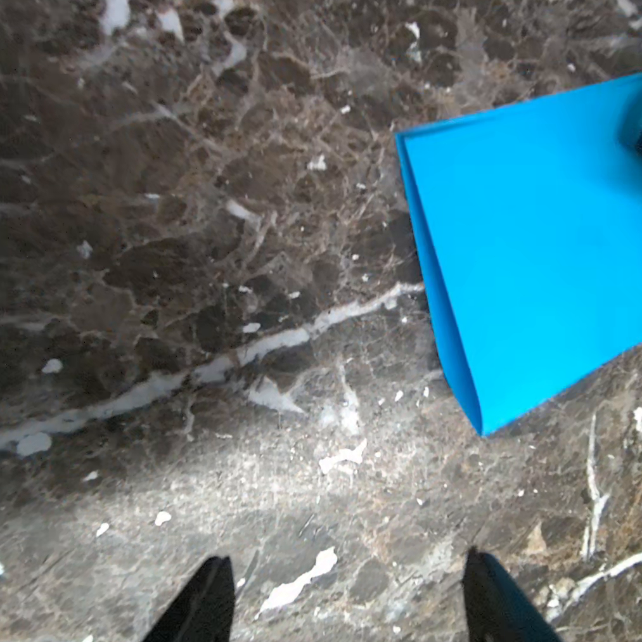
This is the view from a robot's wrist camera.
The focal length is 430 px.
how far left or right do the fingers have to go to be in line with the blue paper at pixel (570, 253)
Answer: 3.7 inches to the right, more or less.
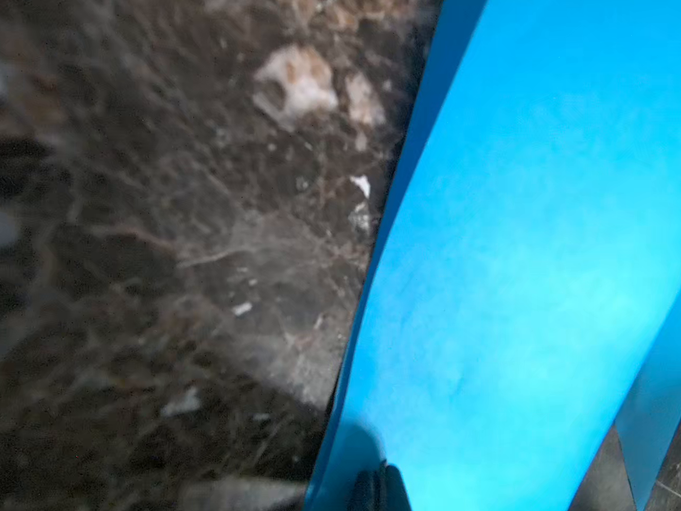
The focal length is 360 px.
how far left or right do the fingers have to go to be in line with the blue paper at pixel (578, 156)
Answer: 2.0 inches to the right, more or less.
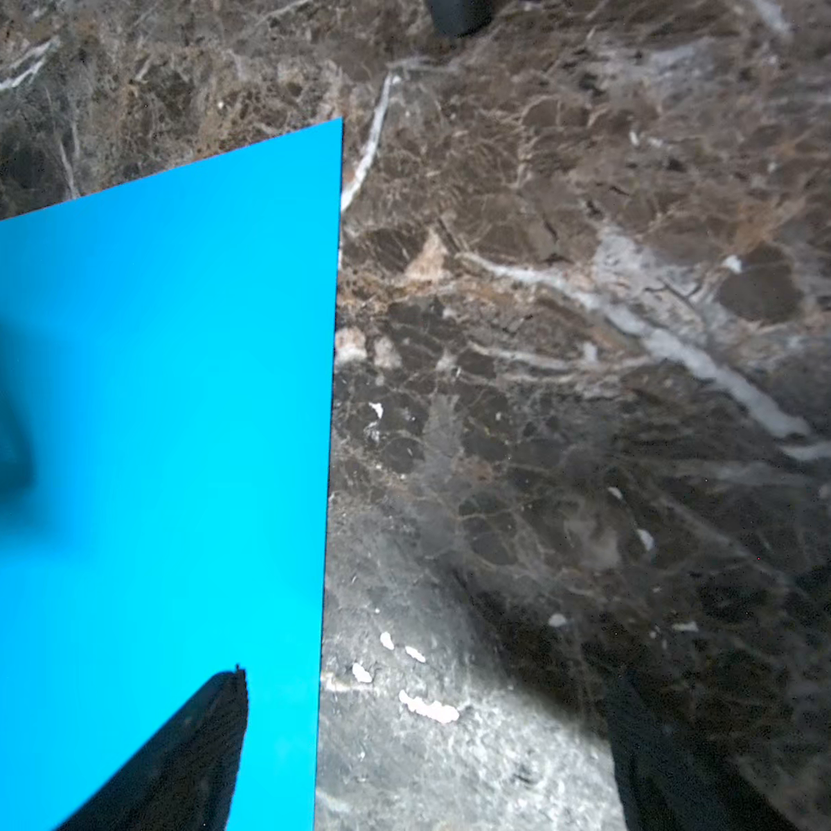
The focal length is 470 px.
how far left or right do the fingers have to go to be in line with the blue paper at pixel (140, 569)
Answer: 4.2 inches to the left, more or less.
